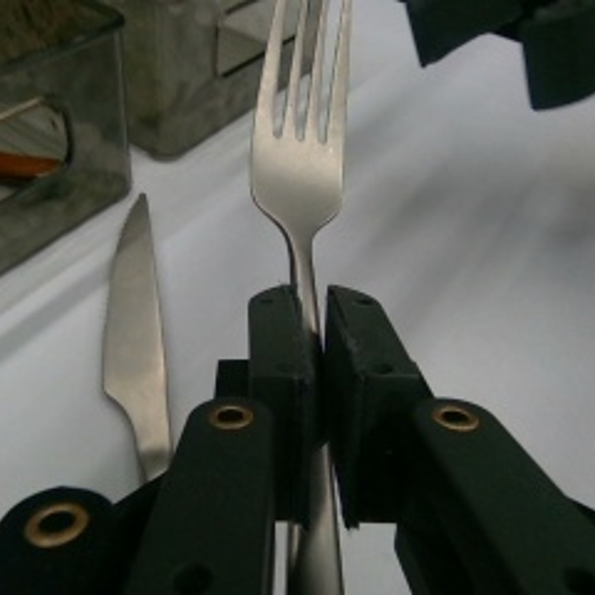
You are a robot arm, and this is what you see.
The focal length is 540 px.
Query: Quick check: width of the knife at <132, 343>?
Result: 1.9 centimeters
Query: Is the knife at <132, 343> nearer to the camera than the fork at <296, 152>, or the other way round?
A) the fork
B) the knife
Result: A)
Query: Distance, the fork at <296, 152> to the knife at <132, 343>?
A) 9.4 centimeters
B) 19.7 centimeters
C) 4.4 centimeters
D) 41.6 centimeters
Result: A)
